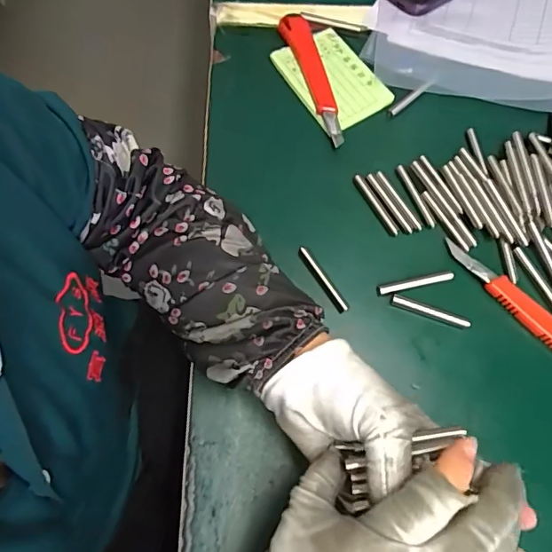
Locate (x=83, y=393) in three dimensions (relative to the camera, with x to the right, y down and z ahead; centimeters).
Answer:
(-11.2, 6.9, 28.9)

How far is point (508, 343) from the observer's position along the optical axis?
1.185 feet

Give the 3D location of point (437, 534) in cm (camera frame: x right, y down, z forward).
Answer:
(7.1, 11.3, 21.7)

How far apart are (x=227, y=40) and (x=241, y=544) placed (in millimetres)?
416

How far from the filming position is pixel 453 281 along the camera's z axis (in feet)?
1.231

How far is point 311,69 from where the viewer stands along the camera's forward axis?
44.0 cm

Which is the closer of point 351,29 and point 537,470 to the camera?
point 537,470

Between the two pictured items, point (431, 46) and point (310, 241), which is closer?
point (310, 241)

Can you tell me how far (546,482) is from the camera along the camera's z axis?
339 millimetres

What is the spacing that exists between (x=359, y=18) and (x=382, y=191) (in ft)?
0.627

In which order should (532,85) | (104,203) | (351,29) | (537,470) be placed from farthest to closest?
(351,29) → (532,85) → (537,470) → (104,203)

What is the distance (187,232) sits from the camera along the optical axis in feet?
1.036

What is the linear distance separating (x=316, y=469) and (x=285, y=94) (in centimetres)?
32.0

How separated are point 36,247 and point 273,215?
210mm

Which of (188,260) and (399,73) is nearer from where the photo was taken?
(188,260)

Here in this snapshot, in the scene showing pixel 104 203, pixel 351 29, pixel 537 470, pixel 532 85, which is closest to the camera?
pixel 104 203

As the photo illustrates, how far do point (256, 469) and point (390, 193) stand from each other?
232 millimetres

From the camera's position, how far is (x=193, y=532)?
1.027ft

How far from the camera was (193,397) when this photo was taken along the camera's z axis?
1.110 feet

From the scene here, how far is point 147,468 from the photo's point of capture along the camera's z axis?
18.50 inches

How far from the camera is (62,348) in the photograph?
27.1 cm

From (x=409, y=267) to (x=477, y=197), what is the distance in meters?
0.081

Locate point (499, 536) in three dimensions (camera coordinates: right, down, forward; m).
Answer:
(0.098, 0.115, 0.217)
